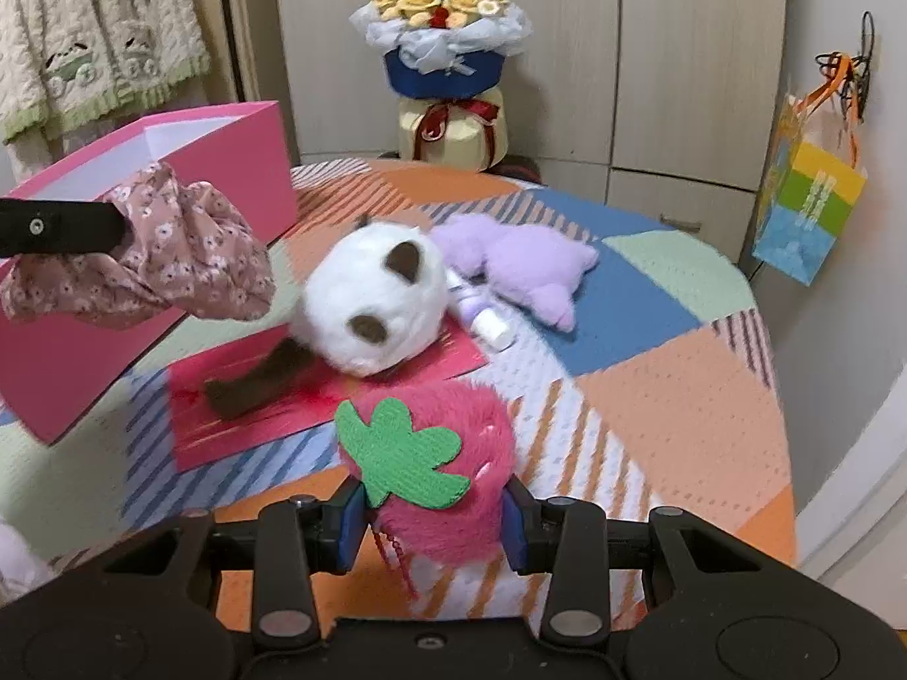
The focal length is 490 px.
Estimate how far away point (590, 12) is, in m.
0.718
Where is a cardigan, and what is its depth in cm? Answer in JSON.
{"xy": [93, 24], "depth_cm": 67.5}
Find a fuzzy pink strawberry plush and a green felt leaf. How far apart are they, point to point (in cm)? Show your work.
Fuzzy pink strawberry plush: at (461, 486), depth ~ 11.8 cm
Green felt leaf: at (398, 459), depth ~ 12.6 cm
Difference in the image plane ~ 1.7 cm
Depth difference = 12.6 - 11.8 = 0.8 cm
Distance = sqrt(difference in the image plane**2 + depth difference**2) = sqrt(1.7**2 + 0.8**2) = 1.9 cm
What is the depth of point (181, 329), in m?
0.312
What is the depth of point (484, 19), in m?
0.594
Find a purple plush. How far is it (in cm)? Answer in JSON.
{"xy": [530, 265], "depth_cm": 28.7}
